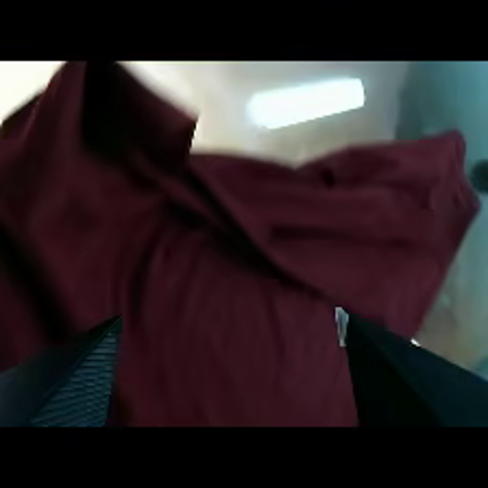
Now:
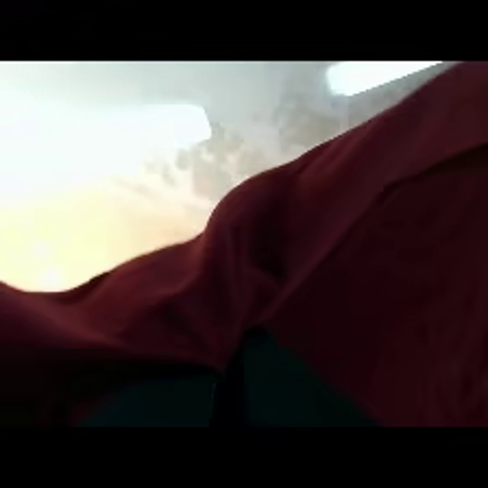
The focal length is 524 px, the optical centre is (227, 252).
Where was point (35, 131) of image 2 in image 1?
out of view
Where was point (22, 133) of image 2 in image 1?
out of view
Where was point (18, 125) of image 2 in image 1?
out of view
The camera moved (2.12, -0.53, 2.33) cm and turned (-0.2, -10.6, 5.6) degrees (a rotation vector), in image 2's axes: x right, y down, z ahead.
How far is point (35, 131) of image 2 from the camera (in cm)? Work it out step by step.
Same point in image 1: out of view, so can't triangulate
Depth ~ 34.8 cm
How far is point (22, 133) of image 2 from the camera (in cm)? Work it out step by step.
Same point in image 1: out of view, so can't triangulate
Depth ~ 34.4 cm
